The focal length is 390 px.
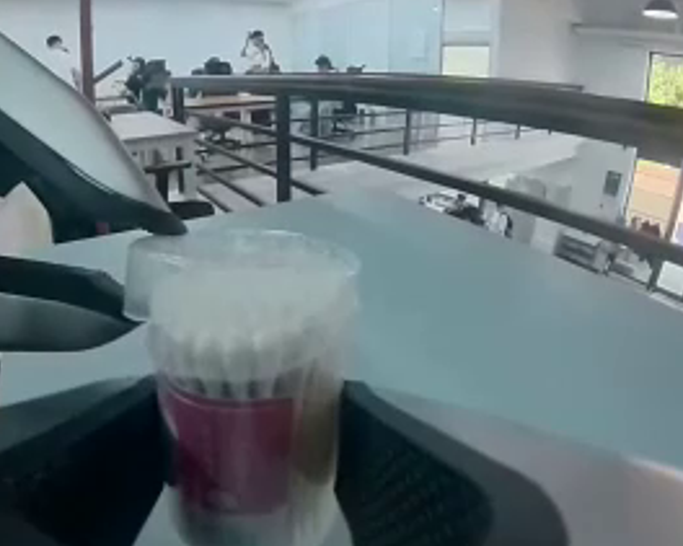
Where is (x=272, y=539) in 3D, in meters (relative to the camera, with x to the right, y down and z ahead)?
(-0.016, 0.075, 0.102)

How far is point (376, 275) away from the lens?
60.3 centimetres

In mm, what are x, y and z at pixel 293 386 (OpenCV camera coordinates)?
(-10, 25, 86)

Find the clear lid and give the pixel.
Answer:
(247,265)

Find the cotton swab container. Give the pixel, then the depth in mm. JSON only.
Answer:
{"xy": [252, 410], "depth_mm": 84}

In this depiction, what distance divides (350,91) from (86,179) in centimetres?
112.8

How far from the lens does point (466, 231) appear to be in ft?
2.491

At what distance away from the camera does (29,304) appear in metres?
0.075

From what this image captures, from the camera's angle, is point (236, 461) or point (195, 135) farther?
point (195, 135)

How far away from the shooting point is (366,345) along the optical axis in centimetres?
46.3

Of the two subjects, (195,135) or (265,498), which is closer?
(265,498)

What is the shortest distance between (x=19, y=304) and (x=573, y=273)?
28.34 inches

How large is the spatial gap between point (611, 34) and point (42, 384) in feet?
24.149

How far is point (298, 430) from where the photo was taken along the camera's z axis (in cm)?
9.1

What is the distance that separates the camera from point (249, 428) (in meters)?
0.086

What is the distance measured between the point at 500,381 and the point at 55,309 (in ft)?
1.422

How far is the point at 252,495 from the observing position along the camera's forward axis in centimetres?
9.4

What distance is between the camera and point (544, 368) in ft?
1.448
